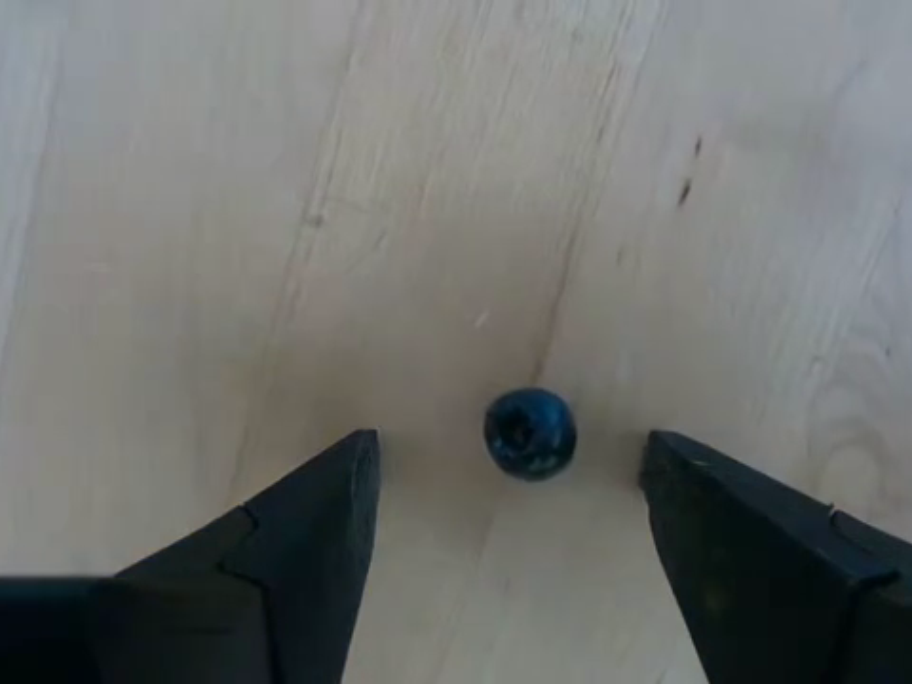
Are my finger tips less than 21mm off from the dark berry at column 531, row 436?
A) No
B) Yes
B
